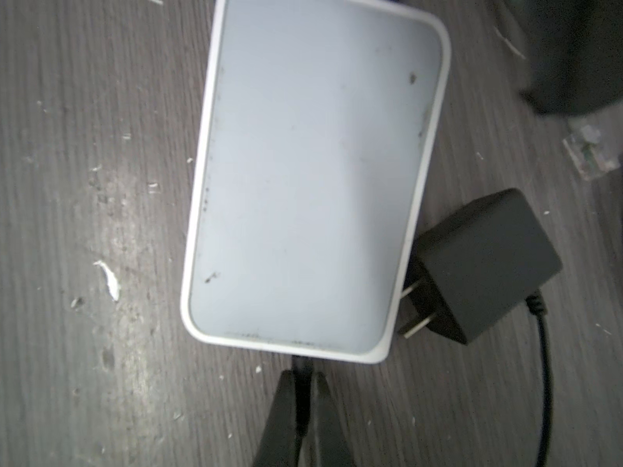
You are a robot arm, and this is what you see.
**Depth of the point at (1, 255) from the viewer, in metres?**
Approximately 0.097m.

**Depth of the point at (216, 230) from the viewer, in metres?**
Approximately 0.085m.

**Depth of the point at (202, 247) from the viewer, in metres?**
Approximately 0.084m.

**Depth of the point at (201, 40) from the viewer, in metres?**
Approximately 0.116m.

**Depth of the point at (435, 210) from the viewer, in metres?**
Approximately 0.122m.

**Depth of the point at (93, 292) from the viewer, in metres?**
Approximately 0.100m.

